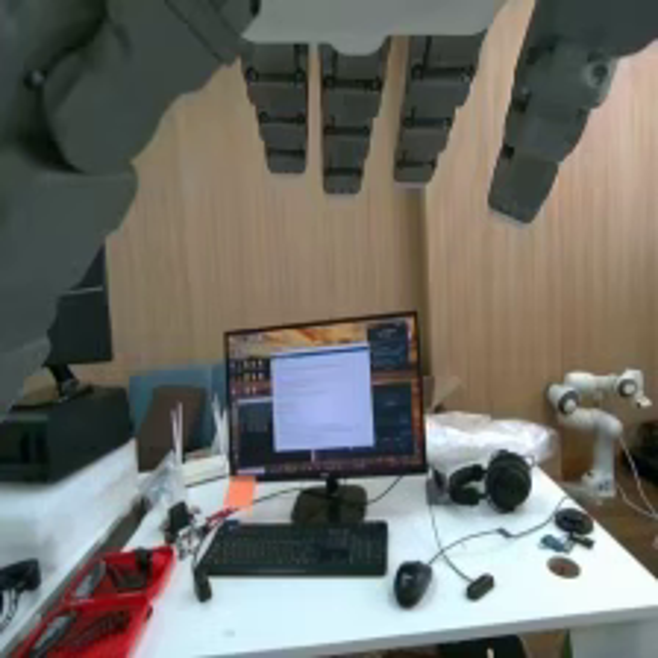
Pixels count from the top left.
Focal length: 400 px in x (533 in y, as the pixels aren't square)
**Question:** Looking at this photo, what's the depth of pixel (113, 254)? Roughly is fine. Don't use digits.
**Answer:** Two hundred sixty-three centimetres

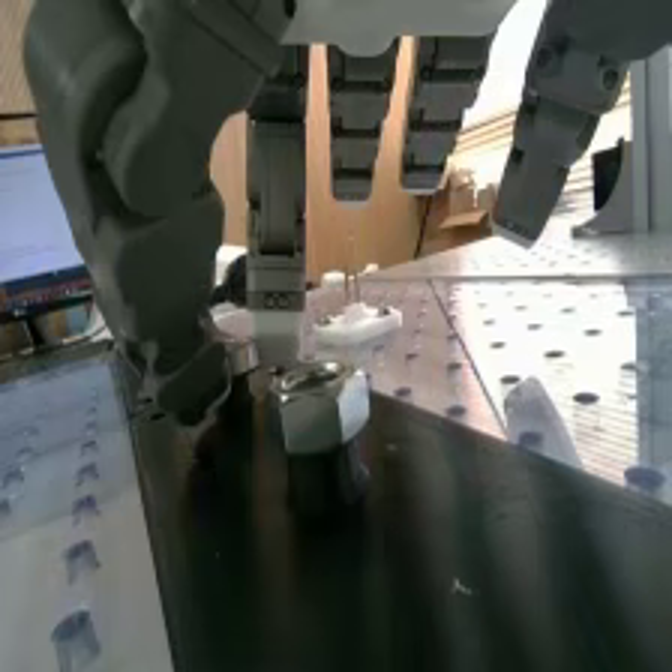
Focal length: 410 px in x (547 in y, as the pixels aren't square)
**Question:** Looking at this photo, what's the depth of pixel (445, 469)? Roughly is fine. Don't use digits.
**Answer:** Eight centimetres

